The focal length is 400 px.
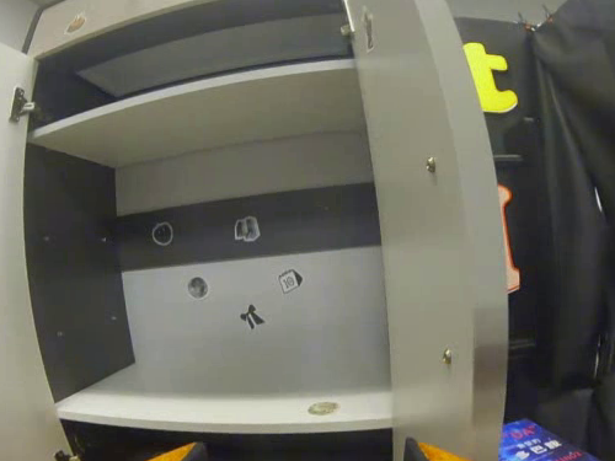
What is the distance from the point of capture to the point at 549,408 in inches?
32.58

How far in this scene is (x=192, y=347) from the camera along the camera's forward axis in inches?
26.50

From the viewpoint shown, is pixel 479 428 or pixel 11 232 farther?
pixel 11 232

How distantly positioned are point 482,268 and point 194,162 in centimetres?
64.7

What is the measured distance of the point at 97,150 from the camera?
22.60 inches

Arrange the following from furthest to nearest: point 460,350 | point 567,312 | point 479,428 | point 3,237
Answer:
point 567,312, point 3,237, point 460,350, point 479,428

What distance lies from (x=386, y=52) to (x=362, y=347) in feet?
1.815

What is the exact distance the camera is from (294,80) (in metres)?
0.443

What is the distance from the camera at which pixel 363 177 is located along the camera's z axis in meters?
0.673

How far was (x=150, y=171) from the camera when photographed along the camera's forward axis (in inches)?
27.79

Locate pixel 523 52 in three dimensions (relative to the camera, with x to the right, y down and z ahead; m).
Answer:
(0.683, -0.682, 1.019)

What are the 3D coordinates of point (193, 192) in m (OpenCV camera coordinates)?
(-0.206, -0.083, 0.697)

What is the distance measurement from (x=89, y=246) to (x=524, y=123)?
44.51 inches

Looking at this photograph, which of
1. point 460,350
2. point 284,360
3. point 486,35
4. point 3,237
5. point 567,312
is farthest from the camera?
point 486,35

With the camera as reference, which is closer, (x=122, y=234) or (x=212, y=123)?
(x=212, y=123)

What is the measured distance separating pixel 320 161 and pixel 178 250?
31.0cm

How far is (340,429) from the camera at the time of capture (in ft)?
1.304

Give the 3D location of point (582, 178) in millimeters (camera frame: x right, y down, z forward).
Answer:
(747, -190, 887)

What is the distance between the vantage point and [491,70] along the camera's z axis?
101.0cm

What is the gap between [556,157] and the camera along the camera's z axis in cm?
95.0

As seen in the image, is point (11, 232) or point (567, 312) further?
point (567, 312)

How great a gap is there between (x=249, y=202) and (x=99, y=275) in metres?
0.308

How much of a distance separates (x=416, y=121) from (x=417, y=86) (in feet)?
0.074
